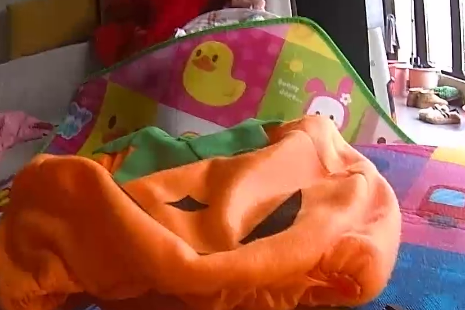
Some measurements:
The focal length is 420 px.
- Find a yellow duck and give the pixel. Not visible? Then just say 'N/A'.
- (211, 70)
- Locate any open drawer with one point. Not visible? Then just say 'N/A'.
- N/A
